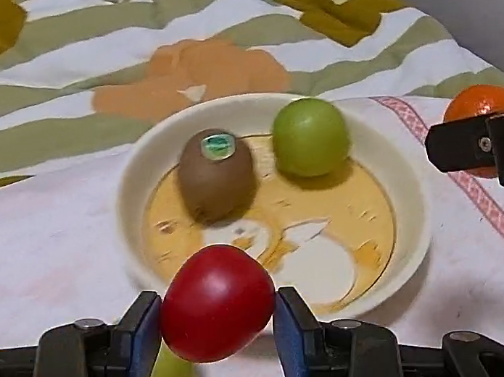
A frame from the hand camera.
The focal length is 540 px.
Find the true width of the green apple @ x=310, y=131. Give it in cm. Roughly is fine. I'd put it at 5 cm.
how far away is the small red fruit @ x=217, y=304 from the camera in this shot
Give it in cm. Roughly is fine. Estimated at 14 cm.
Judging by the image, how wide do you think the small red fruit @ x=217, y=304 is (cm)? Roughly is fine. 3 cm
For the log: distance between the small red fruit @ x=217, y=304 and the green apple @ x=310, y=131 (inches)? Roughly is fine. Estimated: 9 in.
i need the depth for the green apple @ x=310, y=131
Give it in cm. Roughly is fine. Estimated at 35 cm.
